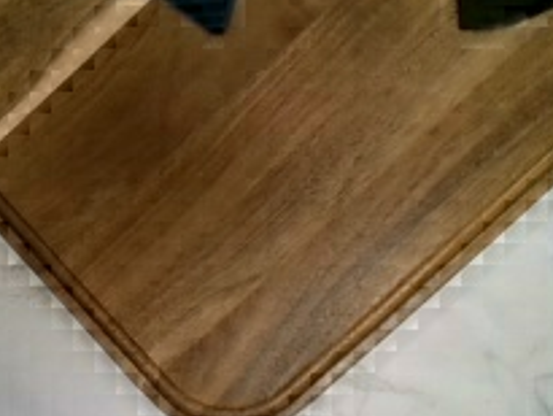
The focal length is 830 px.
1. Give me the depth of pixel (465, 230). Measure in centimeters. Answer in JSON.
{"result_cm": 46.1}
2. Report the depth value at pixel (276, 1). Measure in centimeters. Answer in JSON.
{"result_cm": 47.2}
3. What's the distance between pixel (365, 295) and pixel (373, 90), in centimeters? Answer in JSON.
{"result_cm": 11.2}
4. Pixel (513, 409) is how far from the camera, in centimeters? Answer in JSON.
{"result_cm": 46.3}
